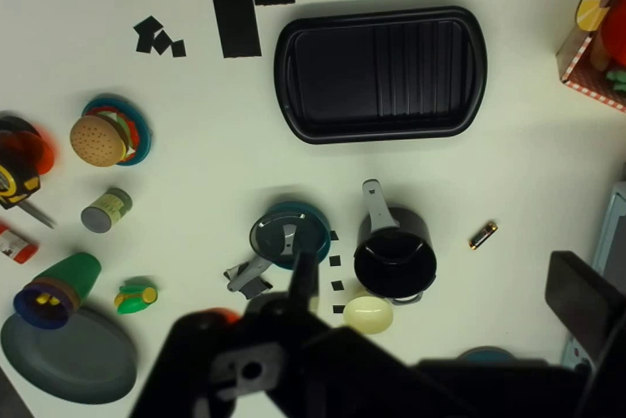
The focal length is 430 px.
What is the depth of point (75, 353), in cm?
82.3
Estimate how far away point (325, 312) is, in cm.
74.9
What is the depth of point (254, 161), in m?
0.612
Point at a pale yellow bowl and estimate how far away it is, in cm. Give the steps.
Pixel: (368, 314)
Edge pixels: (343, 315), (393, 315)
Apparent size = 393 - 343 = 50 px
Physical size ≈ 8.4 cm
Depth = focal length * physical size / apparent size = 430 * 8.4 / 50 = 72.2 cm
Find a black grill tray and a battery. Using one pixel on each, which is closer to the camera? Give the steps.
Black grill tray: at (381, 75), depth ≈ 54.2 cm
Battery: at (483, 235), depth ≈ 64.1 cm
Depths: 54.2 < 64.1
Answer: black grill tray
